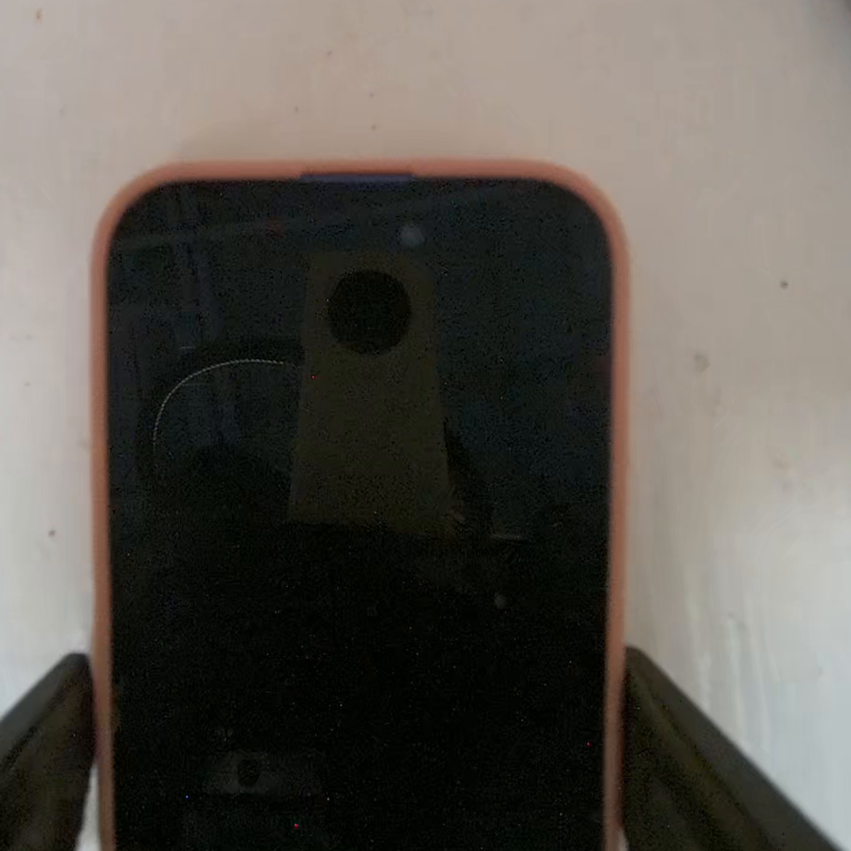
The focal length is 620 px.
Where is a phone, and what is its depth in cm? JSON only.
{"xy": [359, 563], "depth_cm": 8.6}
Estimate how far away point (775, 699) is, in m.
0.10
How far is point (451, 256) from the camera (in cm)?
8.6
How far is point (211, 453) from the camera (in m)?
0.09
